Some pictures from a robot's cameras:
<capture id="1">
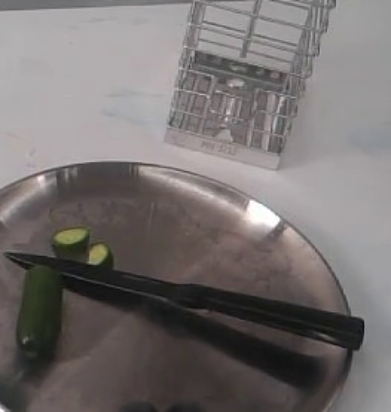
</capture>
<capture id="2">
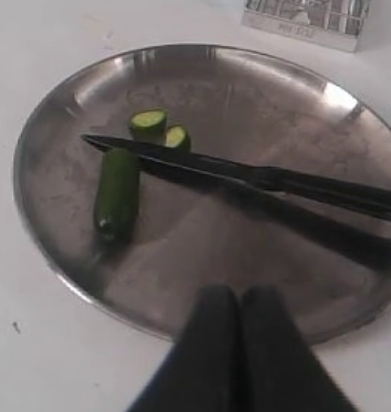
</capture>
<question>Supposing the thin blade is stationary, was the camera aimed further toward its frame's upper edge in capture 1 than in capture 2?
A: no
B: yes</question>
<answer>B: yes</answer>
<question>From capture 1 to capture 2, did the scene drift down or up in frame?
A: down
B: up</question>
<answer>B: up</answer>
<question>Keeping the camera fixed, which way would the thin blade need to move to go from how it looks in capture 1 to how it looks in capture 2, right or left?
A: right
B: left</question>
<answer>A: right</answer>
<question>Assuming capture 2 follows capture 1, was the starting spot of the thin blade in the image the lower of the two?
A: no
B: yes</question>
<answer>B: yes</answer>
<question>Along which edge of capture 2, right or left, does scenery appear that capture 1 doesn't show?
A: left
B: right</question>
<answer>A: left</answer>
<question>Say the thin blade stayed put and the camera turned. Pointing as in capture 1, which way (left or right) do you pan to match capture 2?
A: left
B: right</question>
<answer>A: left</answer>
